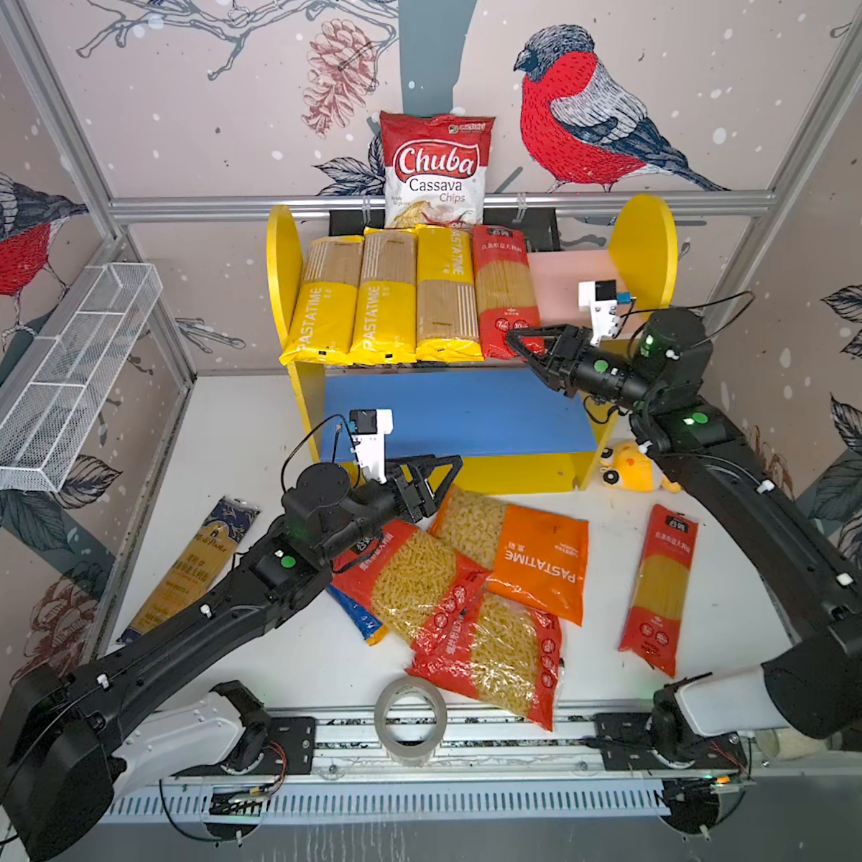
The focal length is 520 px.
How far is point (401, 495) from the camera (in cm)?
60.9
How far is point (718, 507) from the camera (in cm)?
51.9
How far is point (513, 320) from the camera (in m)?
0.690
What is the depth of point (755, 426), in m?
1.029
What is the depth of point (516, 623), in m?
0.825
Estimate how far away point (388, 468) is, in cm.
64.1
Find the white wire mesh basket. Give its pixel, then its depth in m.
(100, 334), 0.869 m
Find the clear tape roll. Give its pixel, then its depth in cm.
(419, 683), 76.4 cm
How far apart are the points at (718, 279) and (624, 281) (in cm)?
43.4
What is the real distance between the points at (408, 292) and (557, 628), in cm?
57.8
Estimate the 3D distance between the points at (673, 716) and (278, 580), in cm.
52.6
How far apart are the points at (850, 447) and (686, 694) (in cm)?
47.5
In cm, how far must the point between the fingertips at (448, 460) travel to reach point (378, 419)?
11.9
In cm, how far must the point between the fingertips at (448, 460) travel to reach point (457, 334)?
16.7
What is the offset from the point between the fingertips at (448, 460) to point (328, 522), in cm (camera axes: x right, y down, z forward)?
-13.8, 5.3, -14.1
